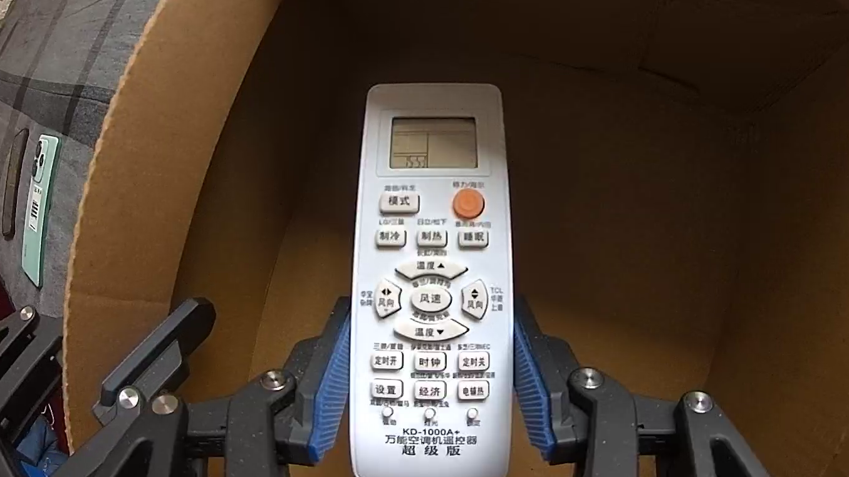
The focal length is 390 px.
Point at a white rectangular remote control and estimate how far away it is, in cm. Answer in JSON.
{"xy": [430, 361], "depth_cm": 9.9}
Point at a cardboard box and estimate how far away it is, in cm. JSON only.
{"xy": [719, 117], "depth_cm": 13.7}
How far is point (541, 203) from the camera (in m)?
0.15
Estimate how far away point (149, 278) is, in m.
0.10
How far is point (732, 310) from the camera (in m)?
0.12
